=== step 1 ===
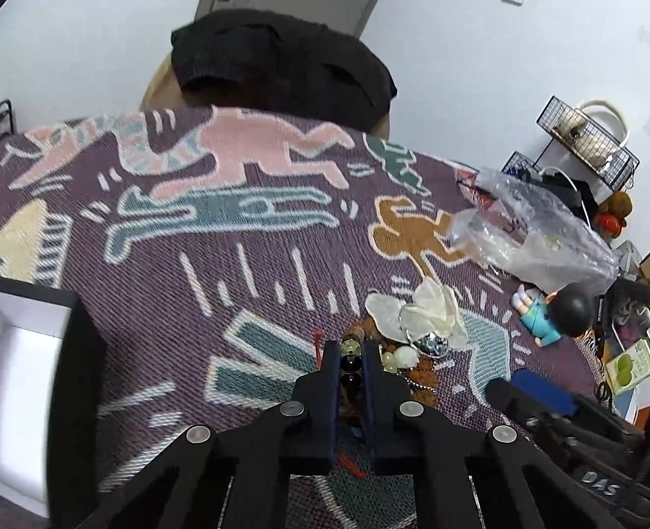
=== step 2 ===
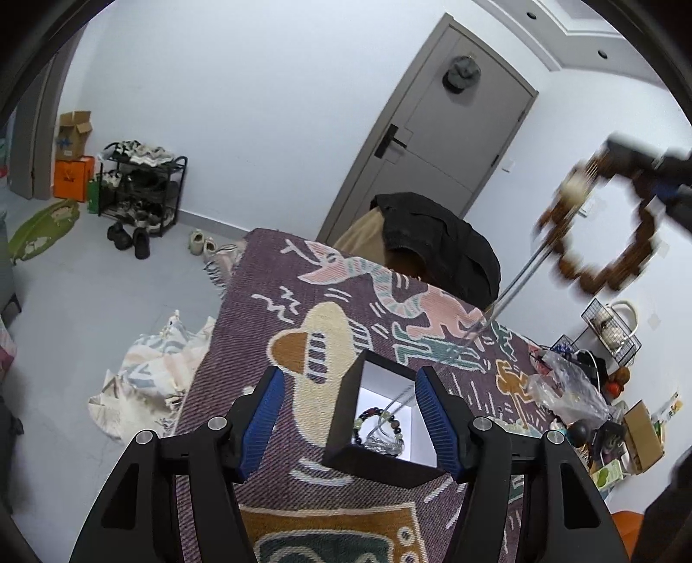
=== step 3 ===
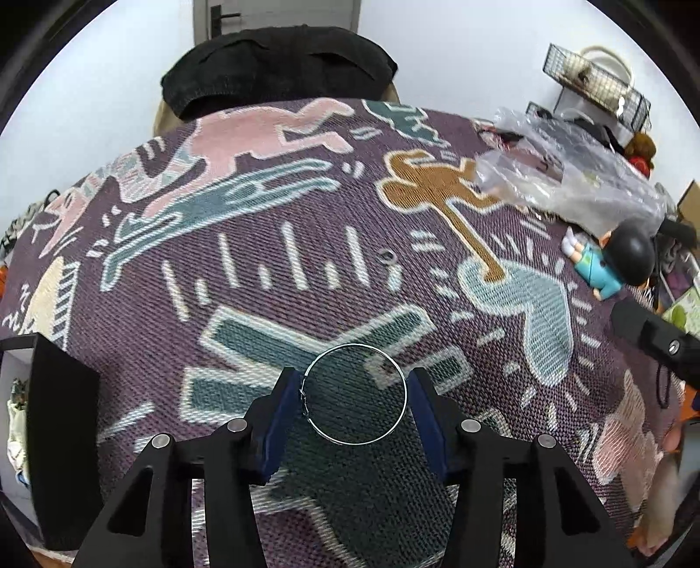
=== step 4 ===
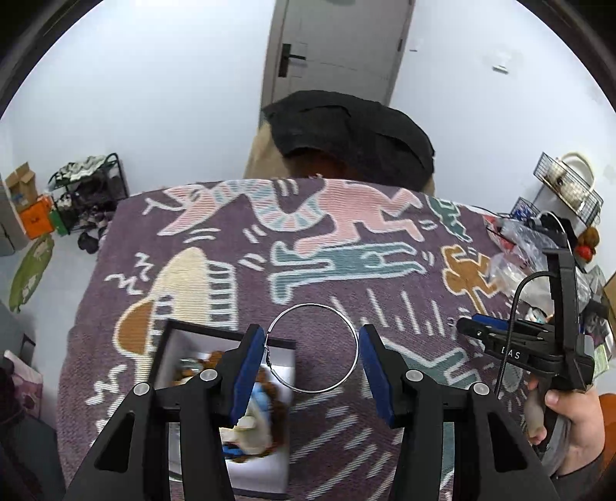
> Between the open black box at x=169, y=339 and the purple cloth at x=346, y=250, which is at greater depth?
purple cloth
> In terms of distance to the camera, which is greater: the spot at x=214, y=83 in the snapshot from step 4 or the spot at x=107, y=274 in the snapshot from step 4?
spot at x=214, y=83 in the snapshot from step 4
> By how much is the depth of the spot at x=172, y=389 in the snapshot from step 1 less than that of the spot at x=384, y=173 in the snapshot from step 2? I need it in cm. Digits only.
138
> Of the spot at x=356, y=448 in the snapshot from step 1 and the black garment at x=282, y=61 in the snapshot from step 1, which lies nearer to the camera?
spot at x=356, y=448 in the snapshot from step 1
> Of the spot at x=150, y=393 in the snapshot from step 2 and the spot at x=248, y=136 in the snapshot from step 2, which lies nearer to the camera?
spot at x=150, y=393 in the snapshot from step 2
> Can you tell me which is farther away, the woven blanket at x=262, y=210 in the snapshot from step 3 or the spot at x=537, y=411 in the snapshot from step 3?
woven blanket at x=262, y=210 in the snapshot from step 3
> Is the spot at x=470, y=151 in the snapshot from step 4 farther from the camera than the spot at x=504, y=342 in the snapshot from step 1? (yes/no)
yes
